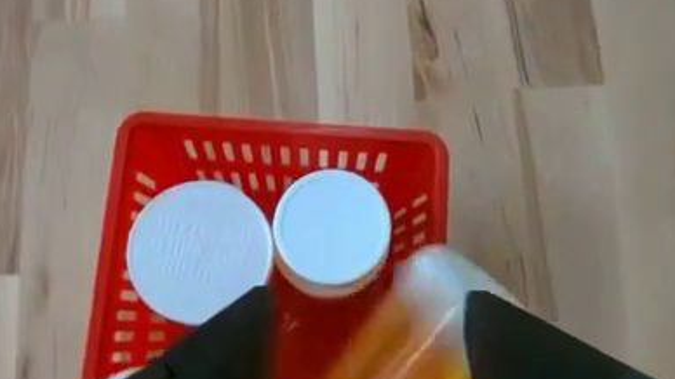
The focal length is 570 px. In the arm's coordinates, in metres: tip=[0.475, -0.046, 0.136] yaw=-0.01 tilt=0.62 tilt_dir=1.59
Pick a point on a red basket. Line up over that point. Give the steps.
Red basket: at (174, 148)
Going straight down, the gripper lands at: (359, 350)
Error right in the picture ≈ -0.067 m
Error up in the picture ≈ 0.070 m
Picture right, in the arm's axes = (cos(yaw), sin(yaw)) = (cos(-0.01), sin(-0.01)) = (1.000, -0.010)
Picture up, in the arm's axes = (-sin(yaw), cos(yaw)) = (0.010, 1.000)
Move = error right · picture right + error up · picture up = -0.067 · (1.000, -0.010) + 0.070 · (0.010, 1.000) = (-0.066, 0.071) m
Target = tip + move = (0.475, -0.046) + (-0.066, 0.071) = (0.409, 0.025) m
Distance to move = √((-0.066)² + 0.071²) = 0.097 m
Lined up already (within 0.02 m)? 0.097 ≥ 0.02, so no
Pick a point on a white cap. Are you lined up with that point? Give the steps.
White cap: at (202, 244)
Going straight down, the gripper lands at: (359, 350)
Error right in the picture ≈ -0.049 m
Error up in the picture ≈ 0.030 m
Picture right, in the arm's axes = (cos(yaw), sin(yaw)) = (cos(-0.01), sin(-0.01)) = (1.000, -0.010)
Picture up, in the arm's axes = (-sin(yaw), cos(yaw)) = (0.010, 1.000)
Move = error right · picture right + error up · picture up = -0.049 · (1.000, -0.010) + 0.030 · (0.010, 1.000) = (-0.049, 0.030) m
Target = tip + move = (0.475, -0.046) + (-0.049, 0.030) = (0.426, -0.016) m
Distance to move = √((-0.049)² + 0.030²) = 0.057 m
Lined up (within 0.02 m)? 0.057 ≥ 0.02, so no
